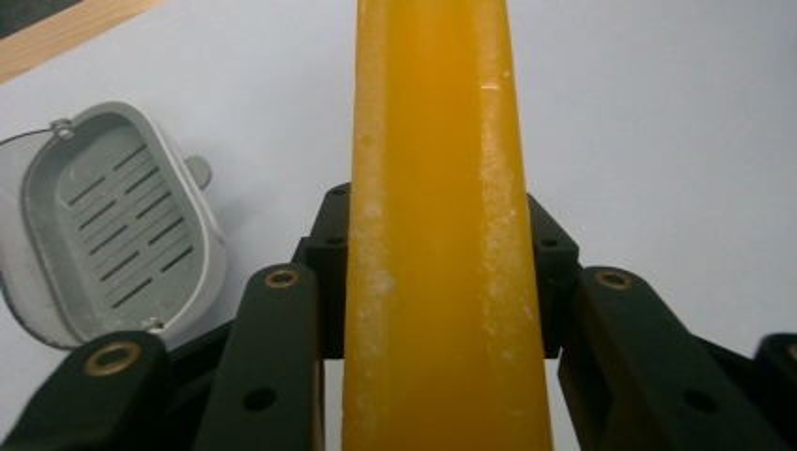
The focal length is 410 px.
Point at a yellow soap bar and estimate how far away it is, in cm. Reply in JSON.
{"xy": [444, 380], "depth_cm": 6.8}
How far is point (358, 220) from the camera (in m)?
0.076
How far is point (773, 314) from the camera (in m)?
0.232
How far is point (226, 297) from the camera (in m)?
0.229
